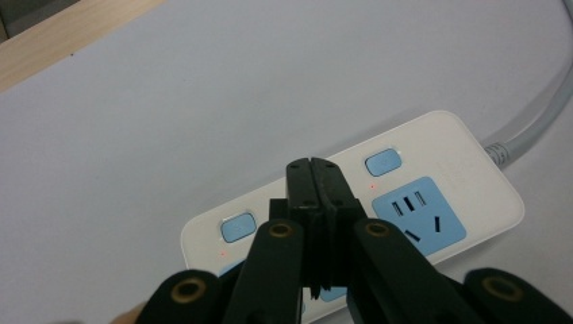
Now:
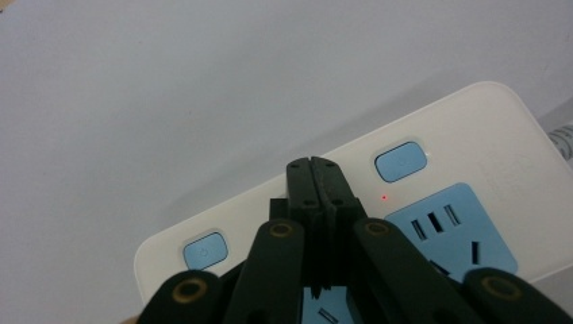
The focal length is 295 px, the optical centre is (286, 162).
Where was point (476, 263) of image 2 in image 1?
[438, 231]
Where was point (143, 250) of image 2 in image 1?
[189, 227]
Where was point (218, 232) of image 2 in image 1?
[249, 213]
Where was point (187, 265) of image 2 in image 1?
[223, 237]
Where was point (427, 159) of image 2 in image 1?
[402, 161]
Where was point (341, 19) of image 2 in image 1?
[338, 69]
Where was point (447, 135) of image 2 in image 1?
[415, 145]
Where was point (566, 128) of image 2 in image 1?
[497, 144]
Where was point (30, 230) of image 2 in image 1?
[79, 223]
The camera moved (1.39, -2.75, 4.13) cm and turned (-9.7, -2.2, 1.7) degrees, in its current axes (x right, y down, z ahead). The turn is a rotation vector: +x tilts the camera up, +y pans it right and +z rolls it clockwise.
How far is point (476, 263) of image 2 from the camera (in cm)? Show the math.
Match in image 1: (438, 231)
Lens distortion: small
Corrected for the turn = (438, 231) rotated by (9.7, 2.2, -1.7) degrees = (450, 176)
Disparity in y = 176 - 263 = -87 px
Pixels from centre = 176 - 162 = 14 px
Depth = (focal length * move down - pixels from centre * move ahead) / disparity = (295 * (-2.75) - 14 * 4.13) / (-87) = (-811.25 - 57.82) / (-87) = -869.07 / (-87) = 10.0 cm
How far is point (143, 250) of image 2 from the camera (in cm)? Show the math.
Match in image 1: (189, 227)
Lens distortion: small
Corrected for the turn = (189, 227) rotated by (9.7, 2.2, -1.7) degrees = (205, 178)
Disparity in y = 178 - 250 = -72 px
Pixels from centre = 178 - 162 = 16 px
Depth = (focal length * move down - pixels from centre * move ahead) / disparity = (295 * (-2.75) - 16 * 4.13) / (-72) = (-811.25 - 66.08) / (-72) = -877.33 / (-72) = 12.2 cm
